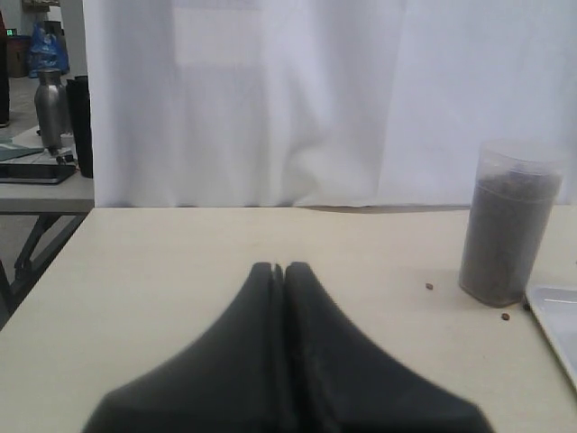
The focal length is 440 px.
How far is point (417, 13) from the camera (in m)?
0.631
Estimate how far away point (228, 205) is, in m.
0.758
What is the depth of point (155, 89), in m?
0.666
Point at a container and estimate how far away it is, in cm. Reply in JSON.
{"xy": [519, 173], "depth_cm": 44.2}
